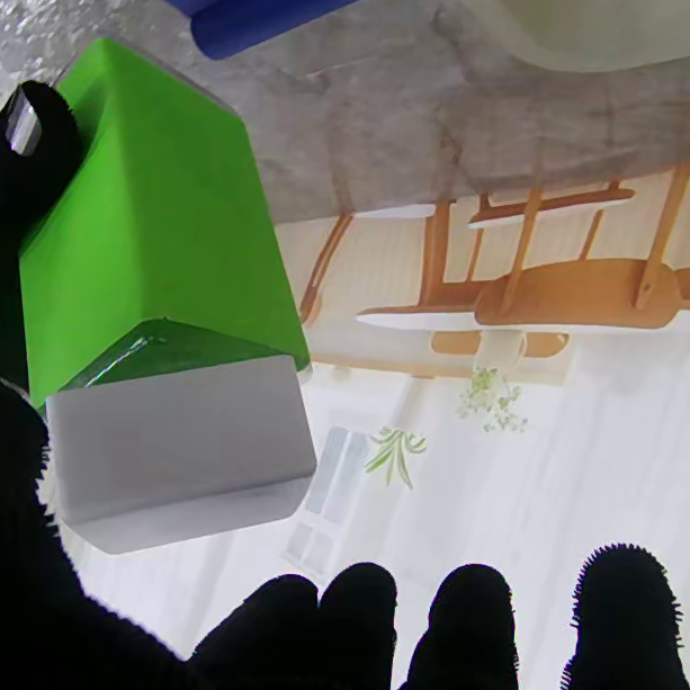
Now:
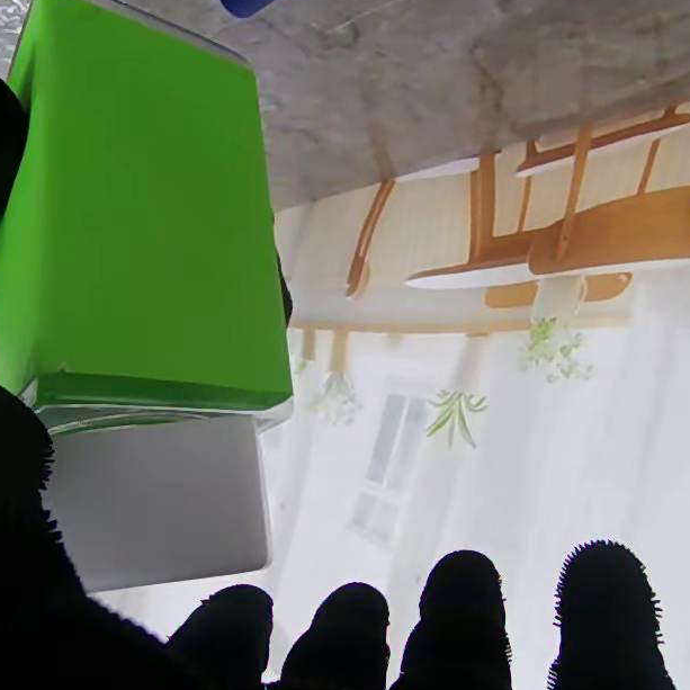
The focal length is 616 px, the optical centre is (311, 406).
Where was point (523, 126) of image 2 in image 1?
[479, 181]
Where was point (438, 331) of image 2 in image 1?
[385, 369]
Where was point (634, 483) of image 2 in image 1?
[559, 537]
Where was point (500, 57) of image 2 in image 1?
[461, 120]
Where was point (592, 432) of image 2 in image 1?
[523, 484]
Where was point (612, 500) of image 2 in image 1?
[539, 548]
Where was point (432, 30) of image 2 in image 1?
[399, 89]
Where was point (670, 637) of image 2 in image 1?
hidden
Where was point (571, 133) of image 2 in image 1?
[522, 193]
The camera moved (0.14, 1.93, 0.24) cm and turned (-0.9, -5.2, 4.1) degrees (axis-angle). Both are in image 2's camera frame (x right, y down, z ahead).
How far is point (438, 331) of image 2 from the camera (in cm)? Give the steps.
In image 1: (385, 369)
Lens distortion: small
With the camera's turn undone = (385, 369) rotated by (0.9, 5.2, -4.1) degrees = (439, 351)
Parallax in y = 351 - 331 = 20 px
Pixels from centre = 351 - 406 = -55 px
Depth = (focal length * move down - pixels from centre * move ahead) / parallax = (616 * 1.93 - (-55) * 0.24) / 20 = (1188.88 - (-13.2)) / 20 = 1202.08 / 20 = 60.1 cm
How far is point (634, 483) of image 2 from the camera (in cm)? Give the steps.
In image 1: (559, 537)
Lens distortion: small
With the camera's turn undone = (559, 537) rotated by (0.9, 5.2, -4.1) degrees = (635, 512)
Parallax in y = 512 - 483 = 29 px
Pixels from centre = 512 - 406 = 106 px
Depth = (focal length * move down - pixels from centre * move ahead) / parallax = (616 * 1.93 - 106 * 0.24) / 29 = (1188.88 - 25.44) / 29 = 1163.44 / 29 = 40.1 cm
